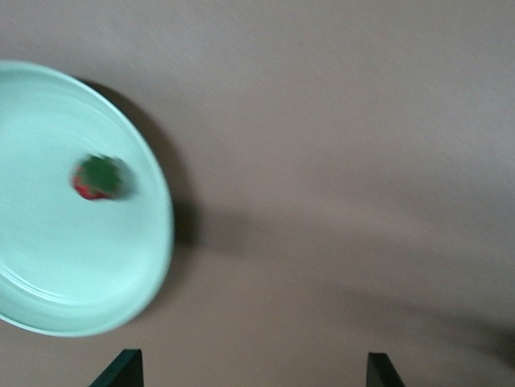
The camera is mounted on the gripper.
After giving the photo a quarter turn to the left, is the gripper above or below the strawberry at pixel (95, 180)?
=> above
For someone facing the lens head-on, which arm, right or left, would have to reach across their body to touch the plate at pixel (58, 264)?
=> left
